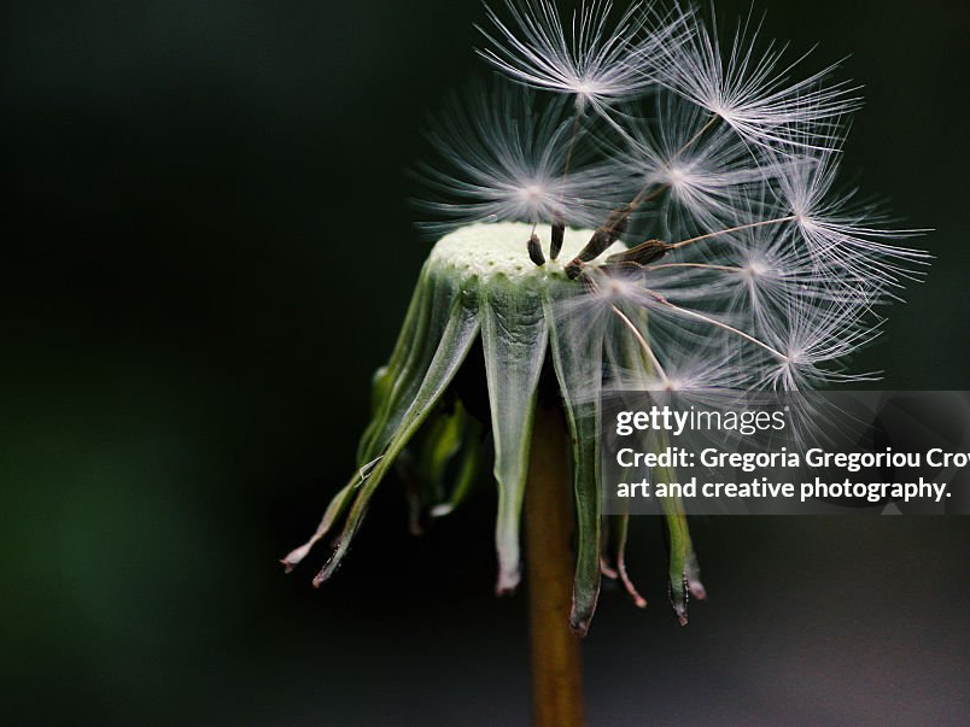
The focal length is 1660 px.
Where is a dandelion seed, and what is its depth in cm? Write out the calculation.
Position in the image: (753, 82)
Edge pixels: (665, 36), (833, 124)
Size in pixels = √((833 − 665)² + (124 − 36)²) = 190 px
Real size ≈ 1.1 cm
Distance = focal length × real size ÷ size in pixels = 1660 × 1.1 ÷ 190 = 9.6 cm
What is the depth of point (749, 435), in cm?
9.2
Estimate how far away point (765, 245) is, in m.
0.10
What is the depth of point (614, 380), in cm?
8.1
